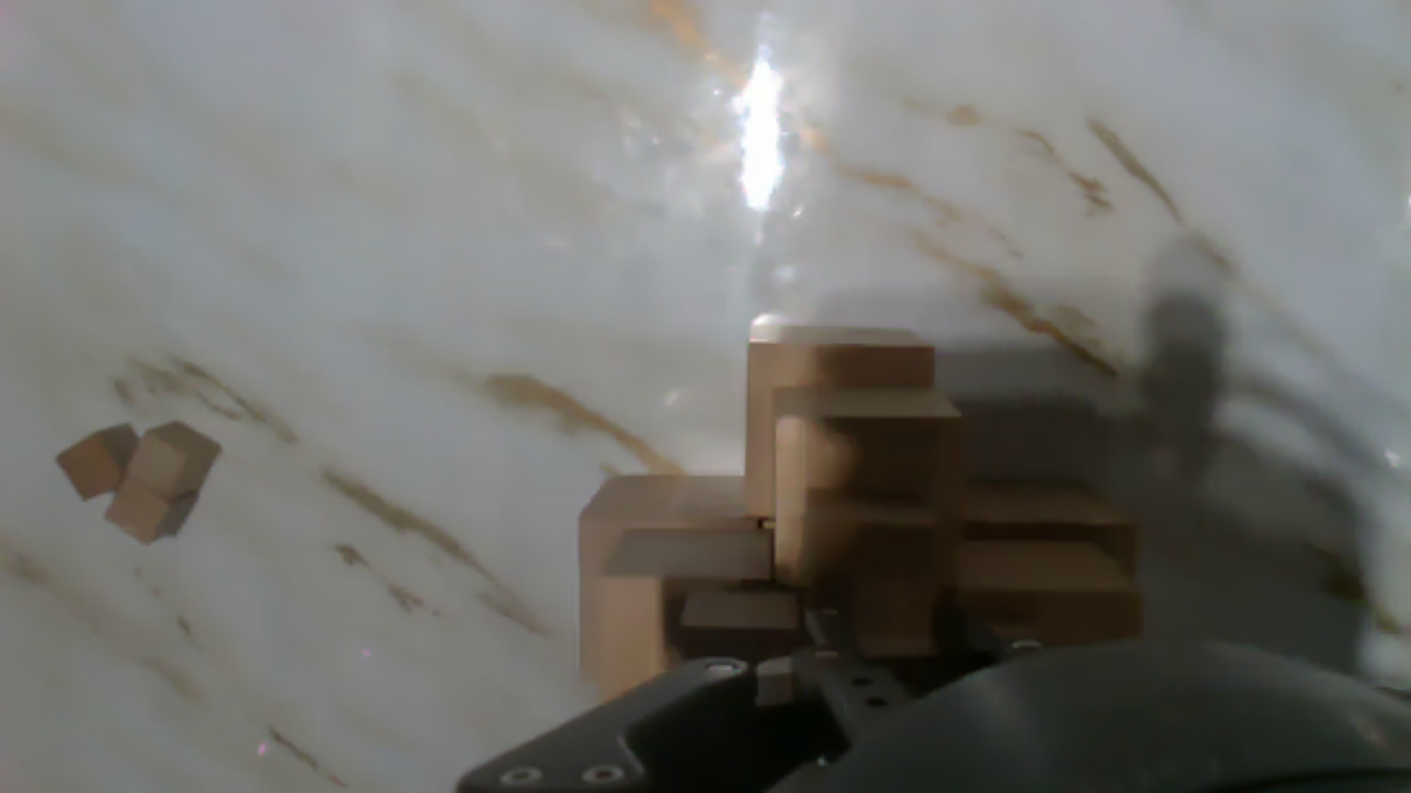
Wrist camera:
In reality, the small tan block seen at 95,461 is 2.8 centimetres wide.
